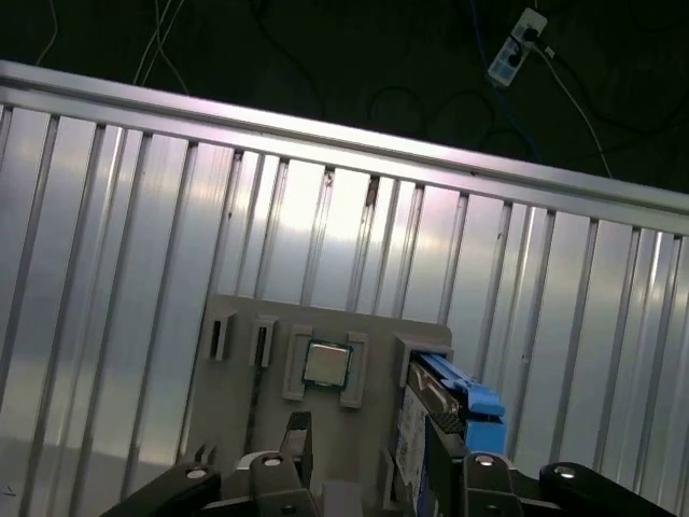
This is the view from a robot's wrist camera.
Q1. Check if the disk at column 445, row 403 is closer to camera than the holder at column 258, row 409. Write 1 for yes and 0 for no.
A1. 1

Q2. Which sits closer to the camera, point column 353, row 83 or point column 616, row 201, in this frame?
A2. point column 616, row 201

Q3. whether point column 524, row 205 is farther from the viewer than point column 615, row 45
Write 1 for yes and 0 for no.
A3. 0

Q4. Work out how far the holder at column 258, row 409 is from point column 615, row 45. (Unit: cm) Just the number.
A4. 144

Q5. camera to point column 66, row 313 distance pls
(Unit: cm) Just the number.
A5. 36

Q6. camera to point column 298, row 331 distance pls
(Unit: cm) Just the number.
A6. 35

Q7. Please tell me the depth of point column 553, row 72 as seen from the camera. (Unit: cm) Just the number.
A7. 122

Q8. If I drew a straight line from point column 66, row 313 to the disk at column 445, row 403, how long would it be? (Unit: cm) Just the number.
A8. 32

